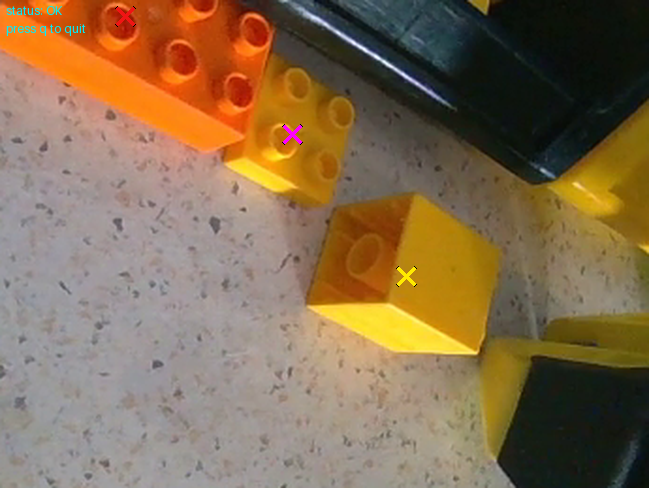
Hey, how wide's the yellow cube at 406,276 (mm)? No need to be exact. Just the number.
49
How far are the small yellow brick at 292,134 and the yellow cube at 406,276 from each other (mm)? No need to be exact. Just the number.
47
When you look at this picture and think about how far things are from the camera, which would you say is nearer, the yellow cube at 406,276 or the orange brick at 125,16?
orange brick
